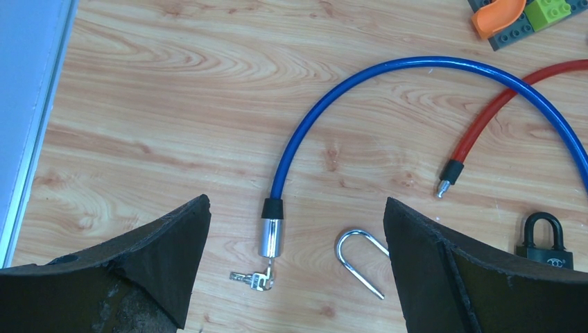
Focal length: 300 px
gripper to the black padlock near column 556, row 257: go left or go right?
Right.
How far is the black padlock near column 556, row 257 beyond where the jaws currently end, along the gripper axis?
4.7 cm.
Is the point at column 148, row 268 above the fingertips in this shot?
No.
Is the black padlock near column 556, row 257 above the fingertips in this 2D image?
No.
